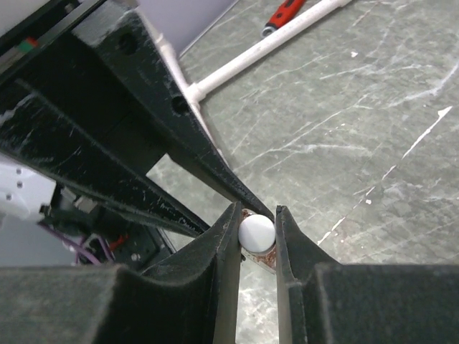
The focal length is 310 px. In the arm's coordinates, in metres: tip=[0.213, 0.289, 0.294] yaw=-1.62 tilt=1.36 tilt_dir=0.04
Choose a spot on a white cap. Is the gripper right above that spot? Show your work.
White cap: at (257, 228)
Going straight down, the gripper lands at: (351, 282)
Error right in the image ≈ 0.015 m (measured parallel to the ground, though from here the point appears left of the landing spot)
Error up in the image ≈ -0.019 m (measured parallel to the ground, though from here the point appears above the landing spot)
Image right, in the arm's axes = (cos(yaw), sin(yaw)) = (cos(-1.62), sin(-1.62)) = (-0.049, -0.999)
Image up, in the arm's axes = (-sin(yaw), cos(yaw)) = (0.999, -0.049)
Move = error right × image right + error up × image up = 0.015 × (-0.049, -0.999) + (-0.019) × (0.999, -0.049) = (-0.020, -0.014) m
Target = tip + move = (0.213, 0.289) + (-0.020, -0.014) = (0.193, 0.275) m
Length of the move = √((-0.020)² + (-0.014)²) = 0.024 m
Lined up (within 0.02 m)? 0.024 ≥ 0.02, so no
